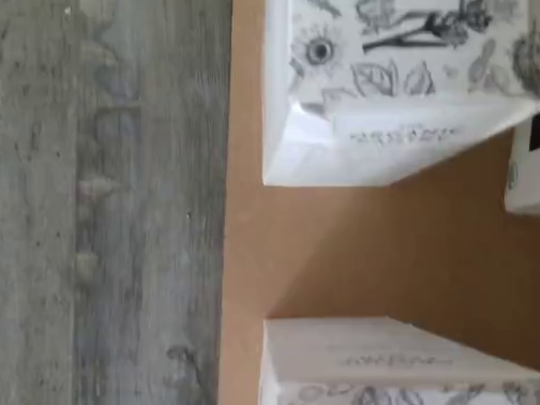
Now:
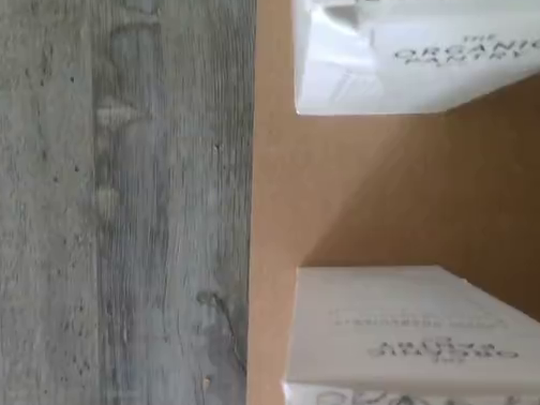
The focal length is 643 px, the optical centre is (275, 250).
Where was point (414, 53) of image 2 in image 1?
[364, 136]
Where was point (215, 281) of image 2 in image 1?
[186, 337]
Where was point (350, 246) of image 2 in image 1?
[311, 301]
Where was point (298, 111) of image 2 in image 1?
[265, 183]
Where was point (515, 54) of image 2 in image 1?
[439, 138]
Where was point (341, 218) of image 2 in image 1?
[303, 275]
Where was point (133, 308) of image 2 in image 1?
[107, 363]
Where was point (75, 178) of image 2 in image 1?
[57, 242]
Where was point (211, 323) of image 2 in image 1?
[181, 376]
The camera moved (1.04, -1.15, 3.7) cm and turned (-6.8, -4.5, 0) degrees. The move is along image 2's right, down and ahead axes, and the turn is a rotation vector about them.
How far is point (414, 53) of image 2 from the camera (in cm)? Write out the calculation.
Match in image 1: (364, 136)
Lens distortion: small
Corrected for the turn = (364, 136) rotated by (6.8, 4.5, 0) degrees = (420, 53)
Disparity in x = 420 - 414 = 6 px, too small to triangulate
Depth ≈ 13.7 cm
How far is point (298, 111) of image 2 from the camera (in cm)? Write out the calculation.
Match in image 1: (265, 183)
Lens distortion: small
Corrected for the turn = (265, 183) rotated by (6.8, 4.5, 0) degrees = (316, 104)
Disparity in x = 316 - 298 = 18 px
Pixels from centre = 316 - 275 = 41 px
Depth = (focal length * move right - pixels from centre * move ahead) / disparity = (643 * 1.04 - 41 * 3.7) / 18 = (668.72 - 151.7) / 18 = 517.02 / 18 = 28.7 cm
